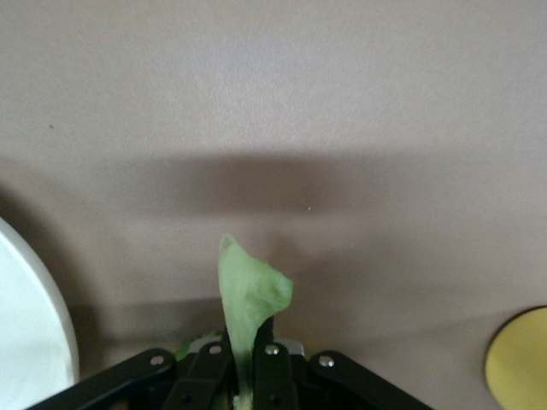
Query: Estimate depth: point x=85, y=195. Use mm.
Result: about 160mm
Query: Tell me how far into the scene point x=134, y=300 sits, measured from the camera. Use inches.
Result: about 6.7in
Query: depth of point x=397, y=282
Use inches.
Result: about 6.5in
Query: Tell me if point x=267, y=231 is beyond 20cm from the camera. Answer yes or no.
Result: no
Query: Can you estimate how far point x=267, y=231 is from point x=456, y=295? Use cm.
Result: about 10.1cm
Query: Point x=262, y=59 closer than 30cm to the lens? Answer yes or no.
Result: yes
